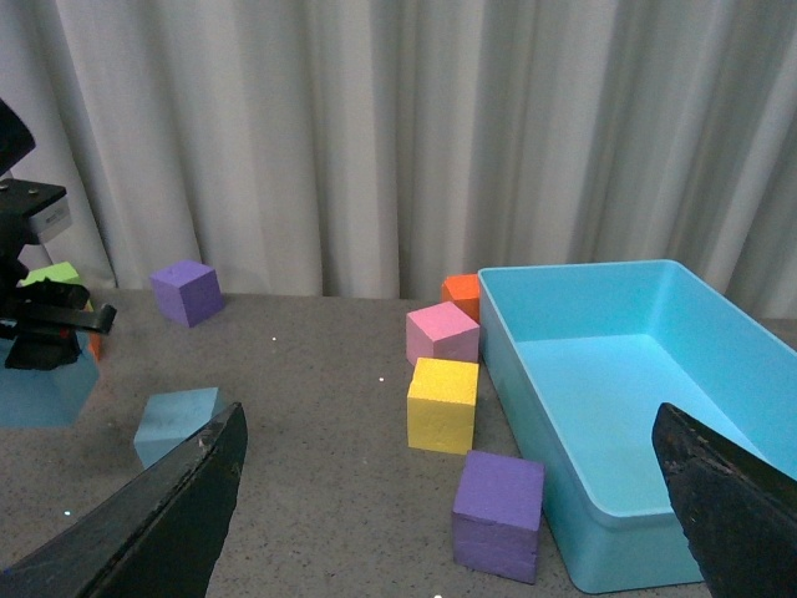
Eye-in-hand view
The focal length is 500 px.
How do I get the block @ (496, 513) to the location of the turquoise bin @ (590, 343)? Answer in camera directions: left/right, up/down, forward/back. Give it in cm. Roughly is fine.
right 17 / up 9 / forward 27

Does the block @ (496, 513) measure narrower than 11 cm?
yes

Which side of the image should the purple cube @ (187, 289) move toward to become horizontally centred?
right

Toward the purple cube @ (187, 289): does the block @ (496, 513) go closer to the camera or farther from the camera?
farther

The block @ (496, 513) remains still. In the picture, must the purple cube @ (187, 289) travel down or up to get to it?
down

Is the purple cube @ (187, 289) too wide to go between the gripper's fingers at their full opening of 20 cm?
no

